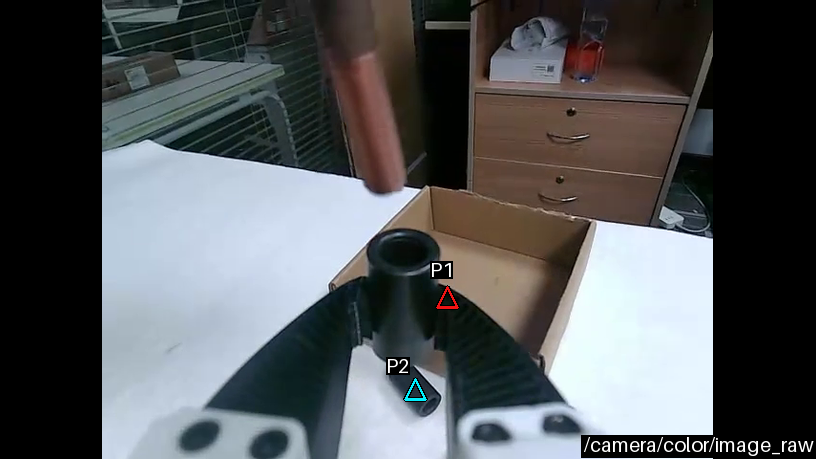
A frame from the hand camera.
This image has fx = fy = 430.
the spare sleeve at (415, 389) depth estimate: 27.1 centimeters.
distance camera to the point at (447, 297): 12.6 centimeters.
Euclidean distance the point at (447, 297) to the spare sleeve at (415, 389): 16.6 centimeters.
